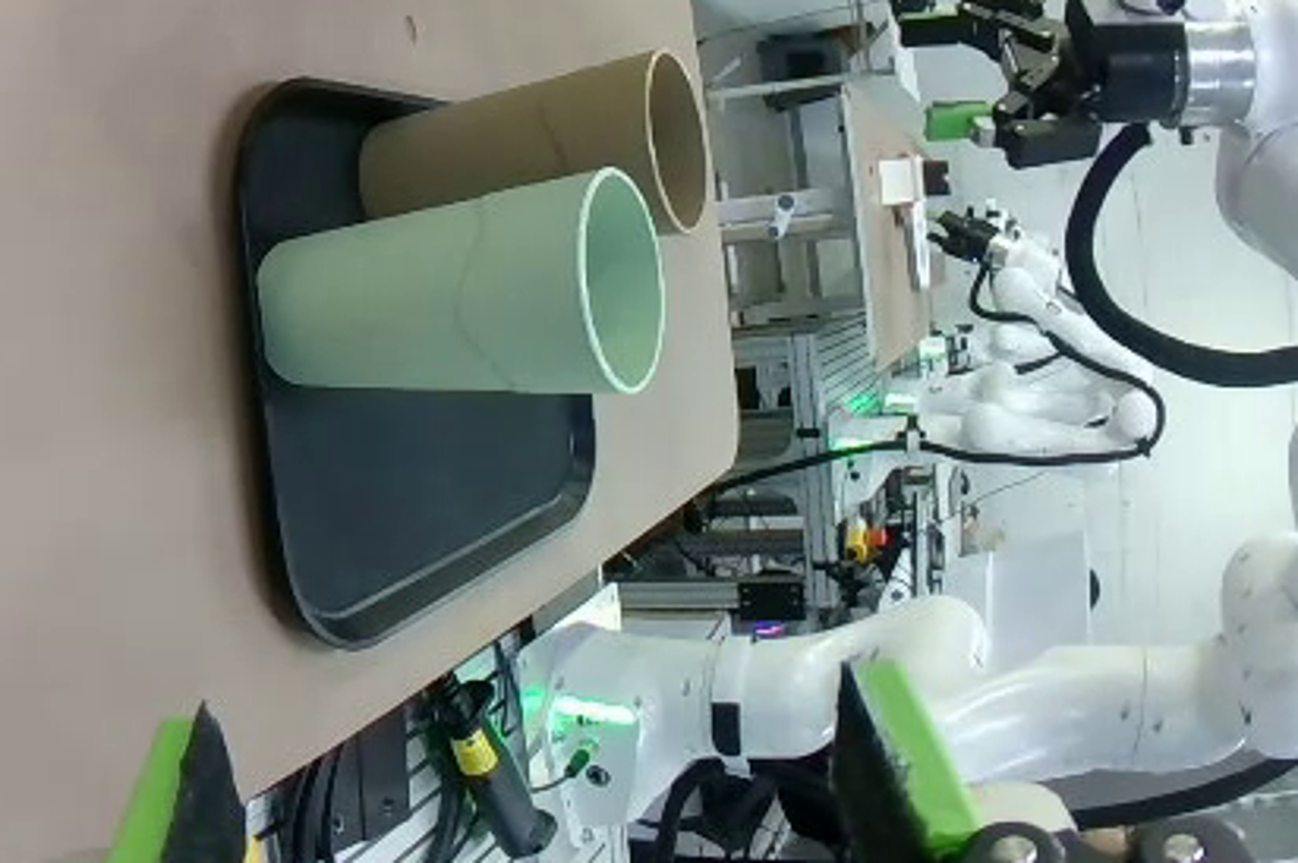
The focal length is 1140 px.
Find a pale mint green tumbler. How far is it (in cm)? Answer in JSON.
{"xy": [527, 291], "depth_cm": 40.8}
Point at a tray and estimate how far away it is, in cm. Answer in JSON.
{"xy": [395, 489], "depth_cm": 56.5}
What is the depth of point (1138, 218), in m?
4.874
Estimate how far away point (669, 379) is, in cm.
95.0
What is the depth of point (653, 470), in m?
0.898
